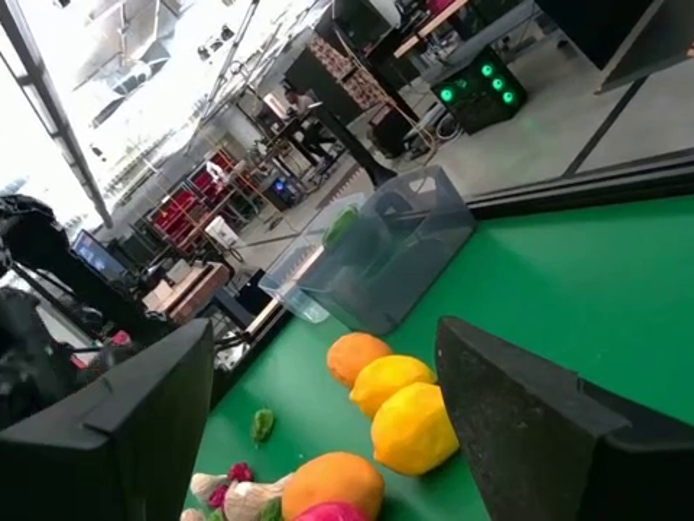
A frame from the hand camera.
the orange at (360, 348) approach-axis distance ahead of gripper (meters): 0.291
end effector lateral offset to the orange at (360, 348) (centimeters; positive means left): -6.2
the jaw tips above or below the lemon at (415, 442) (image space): above
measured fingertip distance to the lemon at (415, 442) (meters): 0.237
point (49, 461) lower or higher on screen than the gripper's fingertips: lower
